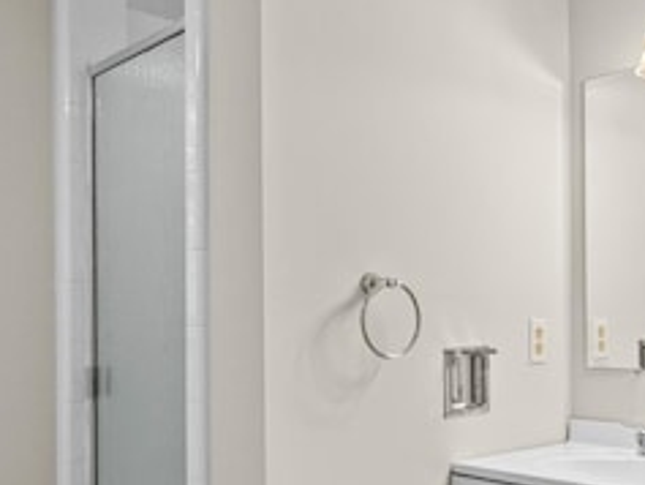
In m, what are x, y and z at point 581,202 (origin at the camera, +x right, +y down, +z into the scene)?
(0.76, -0.11, 2.43)

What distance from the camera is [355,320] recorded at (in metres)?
1.90

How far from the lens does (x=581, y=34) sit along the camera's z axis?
8.14 ft

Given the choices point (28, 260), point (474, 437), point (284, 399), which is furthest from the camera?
point (28, 260)

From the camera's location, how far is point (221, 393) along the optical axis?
6.07 ft

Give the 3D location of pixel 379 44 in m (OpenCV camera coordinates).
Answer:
(0.14, -0.44, 2.03)

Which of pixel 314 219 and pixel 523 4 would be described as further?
pixel 523 4

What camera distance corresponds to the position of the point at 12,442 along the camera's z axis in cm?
249

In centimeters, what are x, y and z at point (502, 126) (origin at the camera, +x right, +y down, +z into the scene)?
(49, -30, 229)

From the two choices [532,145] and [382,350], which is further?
[532,145]

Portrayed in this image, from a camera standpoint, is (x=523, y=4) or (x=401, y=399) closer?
(x=401, y=399)

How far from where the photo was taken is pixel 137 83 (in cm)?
239

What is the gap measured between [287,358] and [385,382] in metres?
0.28

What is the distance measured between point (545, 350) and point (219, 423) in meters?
0.99

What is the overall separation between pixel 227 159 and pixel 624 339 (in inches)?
46.8

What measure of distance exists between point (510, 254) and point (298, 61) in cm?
79

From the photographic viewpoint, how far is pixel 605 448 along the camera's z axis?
2237mm

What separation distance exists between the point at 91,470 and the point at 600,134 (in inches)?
68.3

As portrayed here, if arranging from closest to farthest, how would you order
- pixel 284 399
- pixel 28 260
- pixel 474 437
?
pixel 284 399 → pixel 474 437 → pixel 28 260

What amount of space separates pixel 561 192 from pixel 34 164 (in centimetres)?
153

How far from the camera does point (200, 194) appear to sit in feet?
6.43

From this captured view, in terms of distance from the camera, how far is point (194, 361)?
1918 mm

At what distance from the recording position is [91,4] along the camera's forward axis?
103 inches
